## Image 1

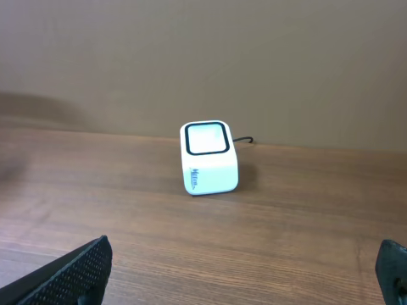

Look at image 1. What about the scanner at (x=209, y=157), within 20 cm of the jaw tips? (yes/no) No
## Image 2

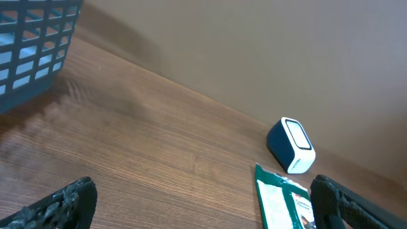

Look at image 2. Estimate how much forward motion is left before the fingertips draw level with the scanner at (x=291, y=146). 32.6 cm
